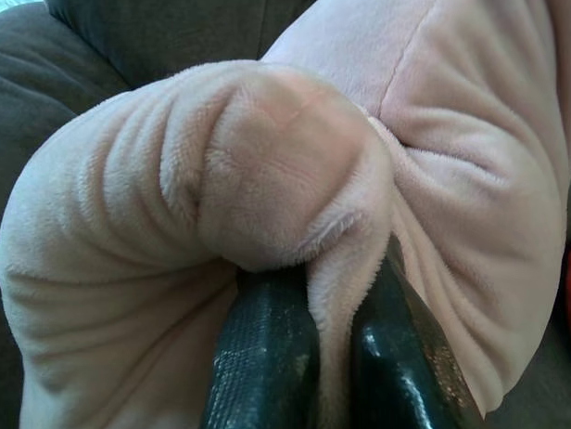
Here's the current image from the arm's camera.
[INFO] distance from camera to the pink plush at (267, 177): 6.1 centimeters
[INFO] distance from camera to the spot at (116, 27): 46.3 centimeters
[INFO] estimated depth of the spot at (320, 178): 6.2 centimeters
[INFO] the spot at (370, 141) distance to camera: 6.7 centimeters
